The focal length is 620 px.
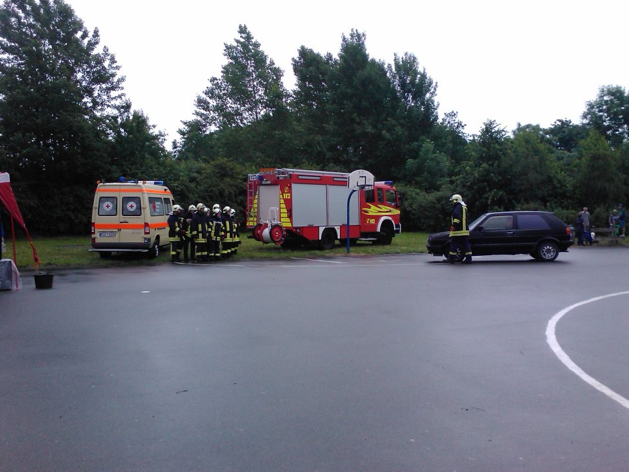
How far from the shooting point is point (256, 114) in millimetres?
58471

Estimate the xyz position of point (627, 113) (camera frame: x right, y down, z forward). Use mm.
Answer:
(29045, -11329, 58220)

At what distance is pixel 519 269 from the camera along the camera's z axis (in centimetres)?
1615

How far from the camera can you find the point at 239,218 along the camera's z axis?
117 feet

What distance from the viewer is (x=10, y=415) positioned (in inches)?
200

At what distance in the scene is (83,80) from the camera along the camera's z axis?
36.3 m

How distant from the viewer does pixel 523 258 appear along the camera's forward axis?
2013 centimetres

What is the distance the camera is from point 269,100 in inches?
2226

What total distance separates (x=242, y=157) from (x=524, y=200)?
2826cm

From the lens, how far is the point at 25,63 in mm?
32769

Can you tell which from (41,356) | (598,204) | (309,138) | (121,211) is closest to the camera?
(41,356)

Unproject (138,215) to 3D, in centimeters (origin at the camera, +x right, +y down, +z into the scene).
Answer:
(-558, -66, 1978)

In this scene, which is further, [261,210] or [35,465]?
[261,210]

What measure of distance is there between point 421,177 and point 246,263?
32500 mm

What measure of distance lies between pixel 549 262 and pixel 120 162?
24762mm

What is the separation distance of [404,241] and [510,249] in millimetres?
11427

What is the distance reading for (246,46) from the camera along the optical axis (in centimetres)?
5872

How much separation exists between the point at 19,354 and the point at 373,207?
1966 cm

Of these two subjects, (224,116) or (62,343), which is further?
(224,116)

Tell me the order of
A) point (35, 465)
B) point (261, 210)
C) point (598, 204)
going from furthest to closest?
point (598, 204) → point (261, 210) → point (35, 465)

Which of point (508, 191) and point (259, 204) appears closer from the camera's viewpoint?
point (259, 204)

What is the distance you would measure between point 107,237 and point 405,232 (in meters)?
23.9

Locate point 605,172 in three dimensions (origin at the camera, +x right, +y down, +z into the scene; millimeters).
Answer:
(16148, -3516, 34811)
